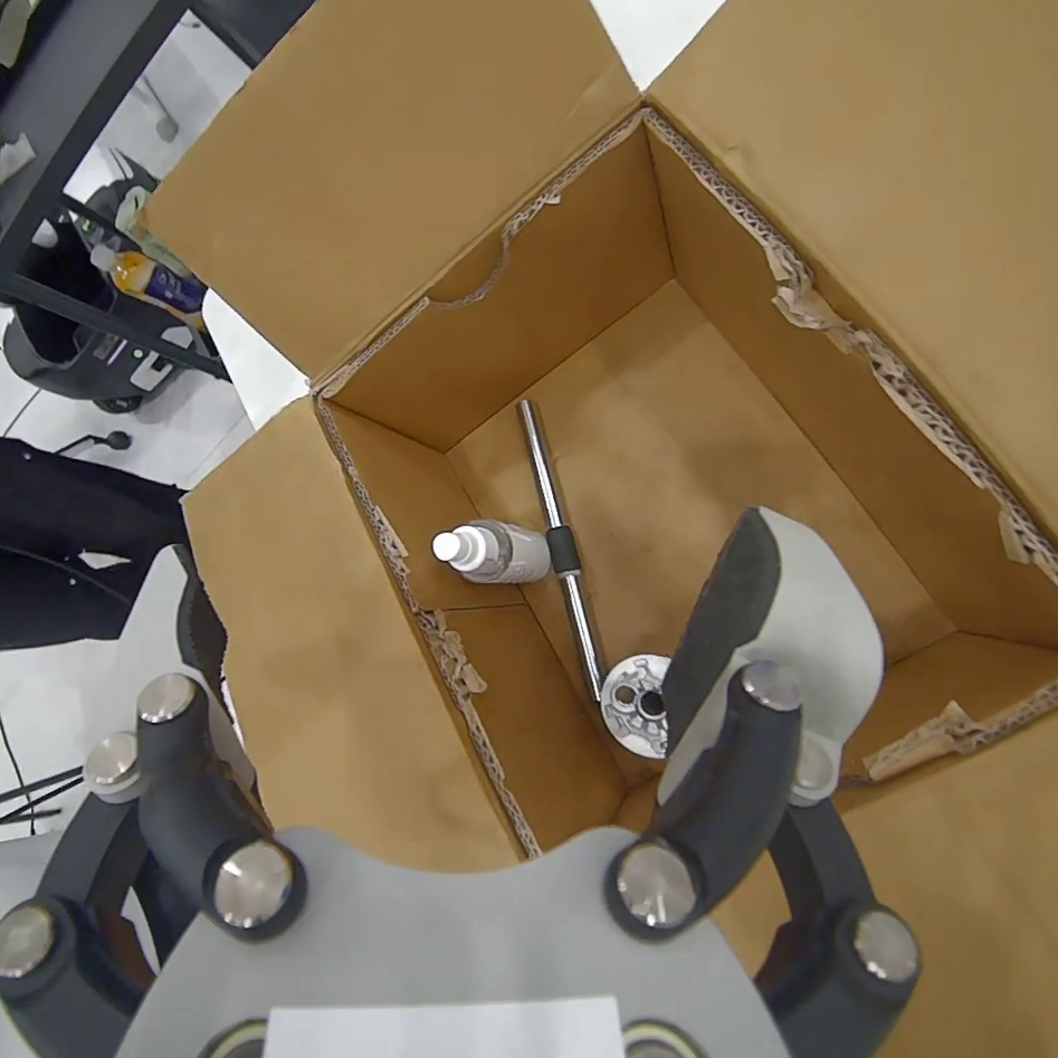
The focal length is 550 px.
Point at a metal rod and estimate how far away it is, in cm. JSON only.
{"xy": [552, 513], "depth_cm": 39.7}
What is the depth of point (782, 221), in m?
0.216
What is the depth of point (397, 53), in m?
0.247
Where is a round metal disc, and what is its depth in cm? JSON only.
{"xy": [635, 696], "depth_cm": 32.0}
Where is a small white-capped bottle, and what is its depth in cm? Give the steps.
Location: (498, 554)
Endpoints: (493, 521), (493, 584)
Size in pixels = 584 - 521 = 63 px
Actual size: about 3.9 cm
Distance from the camera = focal length * actual size / size in pixels = 550 * 3.9 / 63 = 34.0 cm
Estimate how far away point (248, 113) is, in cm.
25.6
